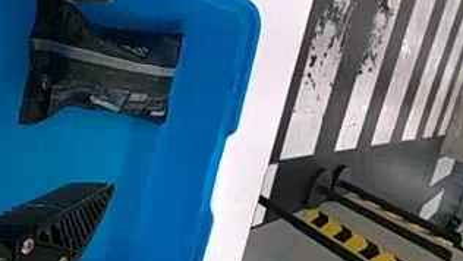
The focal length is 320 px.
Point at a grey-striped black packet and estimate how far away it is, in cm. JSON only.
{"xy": [101, 68], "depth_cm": 22.8}
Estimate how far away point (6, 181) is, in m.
0.233
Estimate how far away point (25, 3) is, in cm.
21.4
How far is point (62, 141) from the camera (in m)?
0.256
